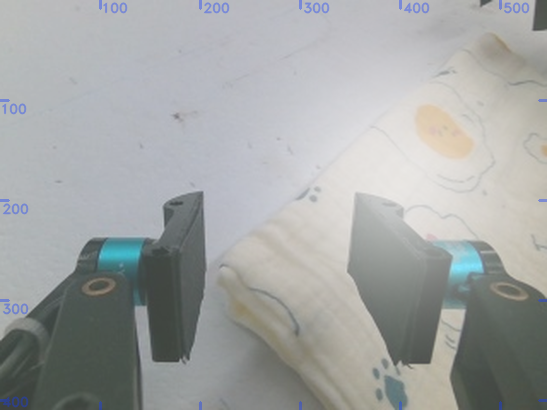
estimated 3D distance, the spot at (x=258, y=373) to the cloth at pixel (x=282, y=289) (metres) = 0.029
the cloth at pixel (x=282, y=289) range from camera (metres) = 0.125
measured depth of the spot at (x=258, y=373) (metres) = 0.123
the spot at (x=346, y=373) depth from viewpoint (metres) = 0.123
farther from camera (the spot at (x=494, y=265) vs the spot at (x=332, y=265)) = spot at (x=332, y=265)
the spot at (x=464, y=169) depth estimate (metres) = 0.210
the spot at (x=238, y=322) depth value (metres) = 0.129
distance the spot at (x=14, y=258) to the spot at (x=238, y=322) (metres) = 0.082
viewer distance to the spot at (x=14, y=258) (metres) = 0.123
